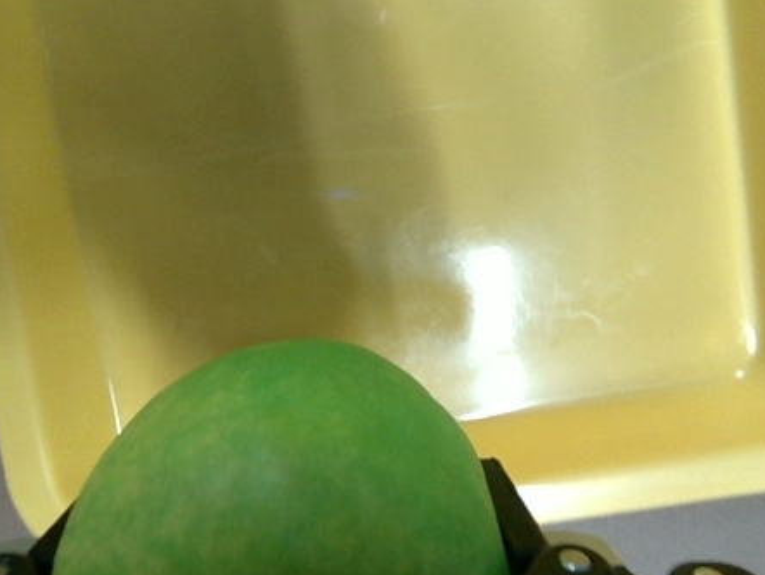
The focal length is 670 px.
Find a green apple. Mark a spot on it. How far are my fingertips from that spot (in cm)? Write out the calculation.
Where the fingertips would meet: at (304, 478), depth: about 16.4 cm
Green apple: at (293, 499), depth: about 10.2 cm
Ahead = object depth - fingertip depth = 10.2 - 16.4 = -6.2 cm
Right of the fingertips: about 0.2 cm
Down from the fingertips: about -1.9 cm
Total distance = sqrt(ahead^2 + right^2 + down^2) = sqrt((-6.2)^2 + 0.2^2 + (-1.9)^2) = 6.5 cm
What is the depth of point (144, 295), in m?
0.220
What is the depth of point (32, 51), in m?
0.206
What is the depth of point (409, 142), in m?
0.214
